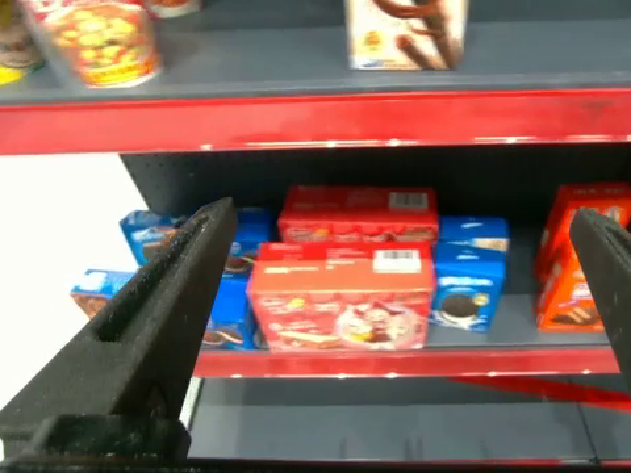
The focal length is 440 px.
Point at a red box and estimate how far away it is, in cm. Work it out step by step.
Location: (341, 294)
Opposite edges: (250, 297), (431, 295)
Size in pixels = √((431 − 250)² + (297 − 295)²) = 181 px
Actual size ≈ 22.4 cm
Depth = focal length × actual size / size in pixels = 440 × 22.4 / 181 = 54.5 cm
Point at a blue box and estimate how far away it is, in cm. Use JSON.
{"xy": [469, 267], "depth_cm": 56.9}
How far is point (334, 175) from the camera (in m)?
0.77
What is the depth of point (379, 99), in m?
0.33
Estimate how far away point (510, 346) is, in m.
0.64
